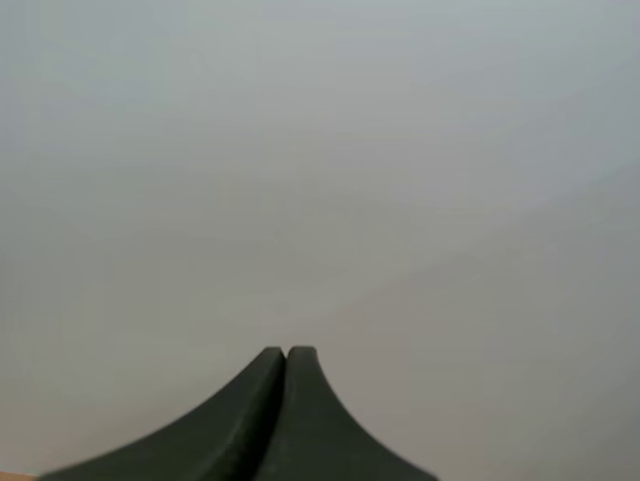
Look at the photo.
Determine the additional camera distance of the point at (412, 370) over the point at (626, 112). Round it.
0.12 m

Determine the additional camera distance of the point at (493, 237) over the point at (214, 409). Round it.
0.30 m

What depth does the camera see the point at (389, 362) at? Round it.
0.44 m

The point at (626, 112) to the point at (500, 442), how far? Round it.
0.35 m

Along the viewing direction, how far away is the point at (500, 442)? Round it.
0.47 m

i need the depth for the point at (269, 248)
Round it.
0.41 m

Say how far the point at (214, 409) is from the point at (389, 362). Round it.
0.39 m

